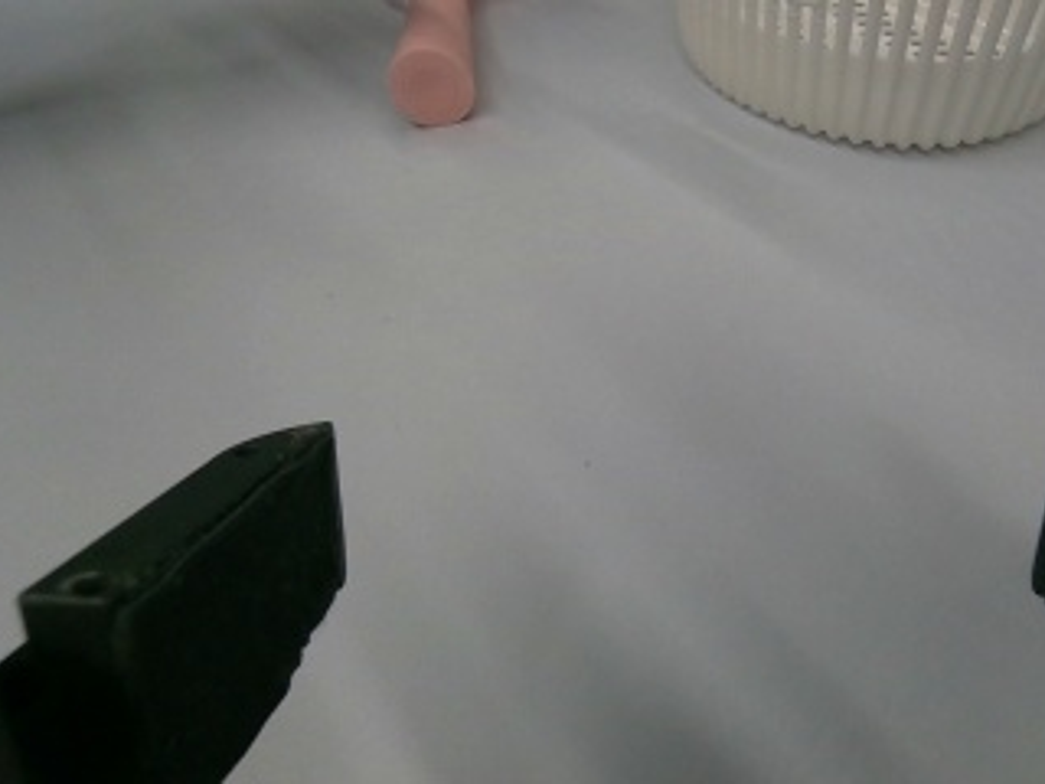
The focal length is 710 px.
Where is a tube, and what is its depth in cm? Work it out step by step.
Location: (432, 63)
Endpoints: (393, 63), (475, 63)
Size in the image = 475 - 393 = 82 px
Physical size ≈ 2.8 cm
Depth = focal length * physical size / size in the image = 710 * 2.8 / 82 = 24.2 cm
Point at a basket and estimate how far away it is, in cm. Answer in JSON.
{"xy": [906, 57], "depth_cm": 19.8}
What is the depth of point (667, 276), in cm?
20.3
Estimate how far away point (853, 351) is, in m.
0.180
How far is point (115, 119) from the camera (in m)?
0.301
